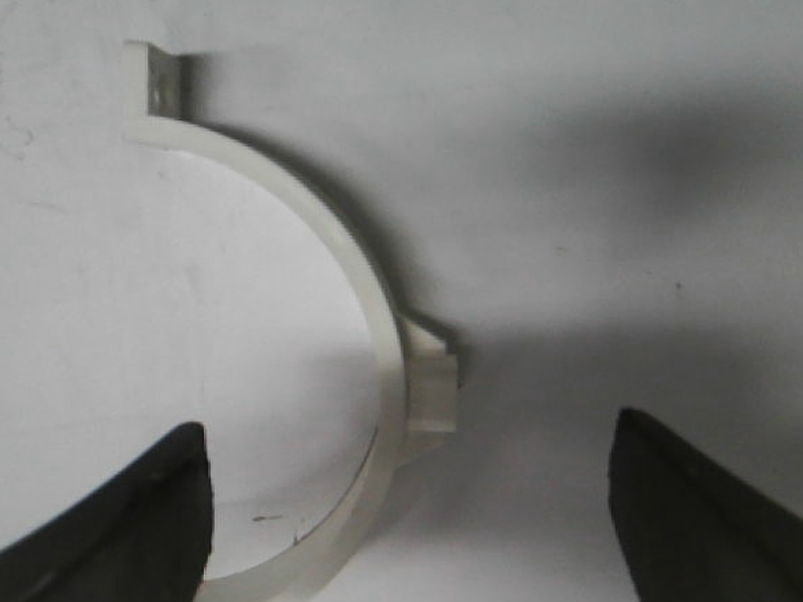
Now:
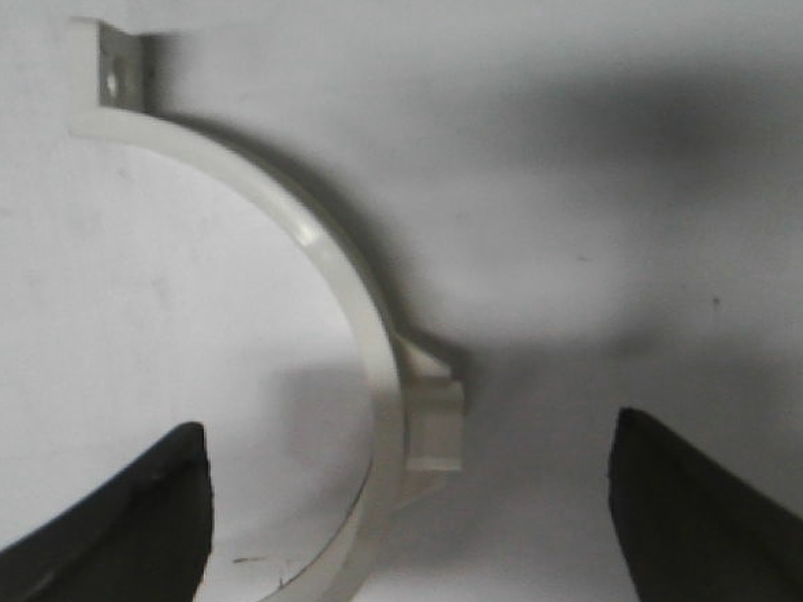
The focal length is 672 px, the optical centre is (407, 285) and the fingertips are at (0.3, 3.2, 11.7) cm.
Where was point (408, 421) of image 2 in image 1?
[409, 390]
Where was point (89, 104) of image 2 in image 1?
[139, 114]
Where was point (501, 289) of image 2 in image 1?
[492, 275]
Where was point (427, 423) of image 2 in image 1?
[425, 389]
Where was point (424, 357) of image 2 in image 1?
[422, 332]
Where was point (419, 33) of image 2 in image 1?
[421, 55]
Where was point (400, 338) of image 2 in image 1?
[402, 318]
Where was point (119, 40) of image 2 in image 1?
[162, 60]
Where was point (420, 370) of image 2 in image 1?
[419, 343]
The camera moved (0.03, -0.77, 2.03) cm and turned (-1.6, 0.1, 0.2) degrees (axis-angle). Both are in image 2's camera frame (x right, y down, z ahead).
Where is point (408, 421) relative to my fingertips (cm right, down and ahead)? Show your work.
Match in image 1: (409, 390)
Lens distortion: small
Corrected for the turn = (409, 390) rotated by (1.6, -0.1, -0.2) degrees = (408, 371)
Parallax in y = 371 - 421 = -50 px
Pixels from centre = 371 - 285 = 86 px
Depth = (focal length * move down - pixels from centre * move ahead) / parallax = (672 * (-0.77) - 86 * 2.03) / (-50) = (-517.44 - 174.58) / (-50) = -692.02 / (-50) = 13.8 cm
Right of the camera = (x - centre x) * depth / focal length = (408 - 407) * 13.8 / 672 = 0.0 cm
Down from the camera = (y - centre y) * depth / focal length = (421 - 285) * 13.8 / 672 = 2.8 cm
From the fingertips = (right, down, depth) - fingertips = (0.0, 2.8, 13.8) - (0.3, 3.2, 11.7) = (-0.3, -0.4, 2.1) cm
Between the fingers? no
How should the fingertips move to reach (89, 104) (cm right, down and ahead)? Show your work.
Match in image 1: (139, 114)
Lens distortion: small
Corrected for the turn = (139, 114) rotated by (1.6, -0.1, -0.2) degrees = (135, 95)
Parallax in x = 135 - 89 = 46 px
Pixels from centre = 135 - 407 = -272 px
Depth = (focal length * move right - pixels from centre * move ahead) / parallax = (672 * 0.03 - (-272) * 2.03) / 46 = (20.16 - (-552.16)) / 46 = 572.32 / 46 = 12.4 cm
Right of the camera = (x - centre x) * depth / focal length = (89 - 407) * 12.4 / 672 = -5.9 cm
Down from the camera = (y - centre y) * depth / focal length = (104 - 285) * 12.4 / 672 = -3.3 cm
From the fingertips = (right, down, depth) - fingertips = (-5.9, -3.3, 12.4) - (0.3, 3.2, 11.7) = (-6.2, -6.5, 0.7) cm
Between the fingers? no
